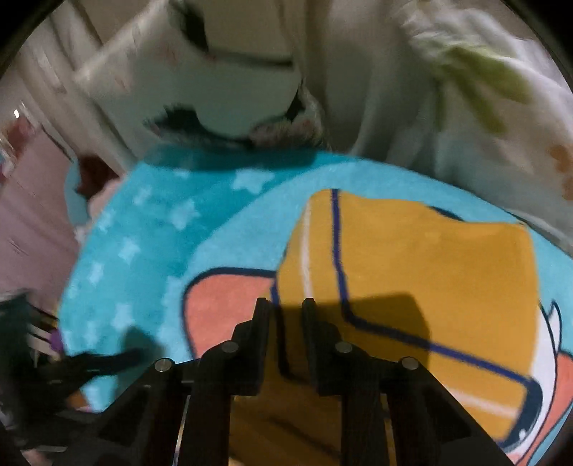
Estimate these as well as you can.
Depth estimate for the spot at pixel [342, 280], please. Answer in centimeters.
around 12.2 centimeters

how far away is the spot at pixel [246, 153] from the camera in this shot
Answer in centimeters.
around 29.5 centimeters

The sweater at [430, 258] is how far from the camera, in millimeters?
around 117 millimeters

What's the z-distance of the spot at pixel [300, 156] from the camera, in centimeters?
around 26.9 centimeters

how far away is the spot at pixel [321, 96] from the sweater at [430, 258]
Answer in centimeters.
around 23.6 centimeters

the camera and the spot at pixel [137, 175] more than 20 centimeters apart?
yes

